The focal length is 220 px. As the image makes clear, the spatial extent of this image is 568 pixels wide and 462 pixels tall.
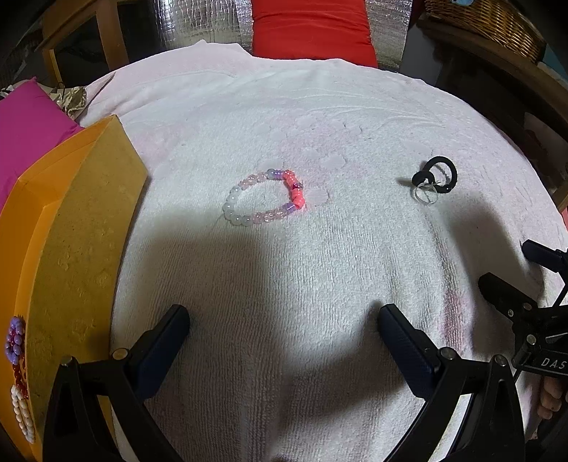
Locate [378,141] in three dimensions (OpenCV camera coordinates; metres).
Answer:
(0.089, -0.086, 0.186)

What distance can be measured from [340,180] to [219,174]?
0.299 feet

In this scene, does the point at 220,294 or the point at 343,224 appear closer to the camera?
the point at 220,294

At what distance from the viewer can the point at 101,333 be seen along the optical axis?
0.275 feet

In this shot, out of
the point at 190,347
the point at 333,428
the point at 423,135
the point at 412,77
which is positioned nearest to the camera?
the point at 333,428

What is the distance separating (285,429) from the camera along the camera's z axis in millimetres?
71

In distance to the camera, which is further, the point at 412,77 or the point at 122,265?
the point at 412,77

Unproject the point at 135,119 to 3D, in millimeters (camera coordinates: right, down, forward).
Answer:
(-242, -188, 272)

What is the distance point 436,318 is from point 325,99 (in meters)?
0.26

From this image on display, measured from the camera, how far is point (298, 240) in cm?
12.8

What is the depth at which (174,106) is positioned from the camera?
0.898ft

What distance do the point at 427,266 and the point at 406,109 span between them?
25.3cm

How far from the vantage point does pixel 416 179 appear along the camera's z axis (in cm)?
14.8

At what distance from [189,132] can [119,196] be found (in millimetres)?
120

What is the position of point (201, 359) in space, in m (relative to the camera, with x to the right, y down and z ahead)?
(-0.041, 0.063, 0.091)

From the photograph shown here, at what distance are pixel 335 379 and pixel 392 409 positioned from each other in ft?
0.12

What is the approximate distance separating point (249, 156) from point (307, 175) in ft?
0.17

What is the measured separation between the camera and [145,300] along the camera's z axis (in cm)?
10.8

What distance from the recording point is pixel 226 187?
156 millimetres

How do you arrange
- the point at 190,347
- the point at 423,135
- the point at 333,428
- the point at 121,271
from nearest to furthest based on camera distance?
the point at 333,428
the point at 190,347
the point at 121,271
the point at 423,135

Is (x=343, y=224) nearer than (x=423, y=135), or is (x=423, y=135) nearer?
(x=343, y=224)

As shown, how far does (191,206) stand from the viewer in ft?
0.48

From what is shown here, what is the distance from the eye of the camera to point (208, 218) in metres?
0.14
